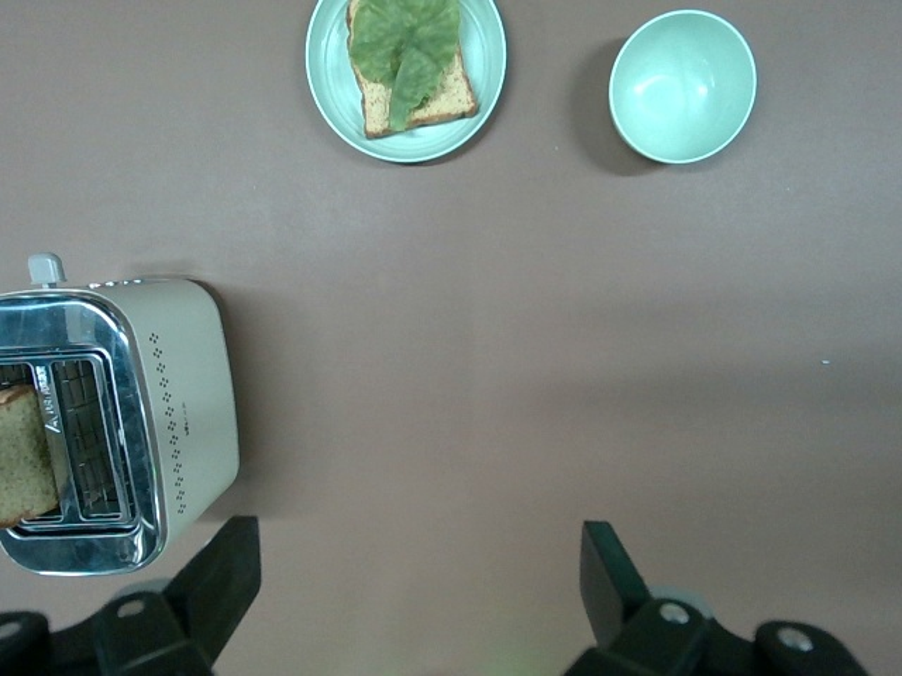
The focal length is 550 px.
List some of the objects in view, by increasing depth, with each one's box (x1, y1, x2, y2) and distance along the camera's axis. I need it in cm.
- white silver toaster: [0, 254, 238, 575], 44.0 cm
- bread slice: [0, 384, 58, 528], 45.1 cm
- green lettuce leaf: [350, 0, 459, 131], 52.5 cm
- mint green bowl: [609, 10, 757, 163], 53.9 cm
- bread slice: [347, 0, 478, 138], 54.0 cm
- mint green plate: [306, 0, 506, 163], 55.1 cm

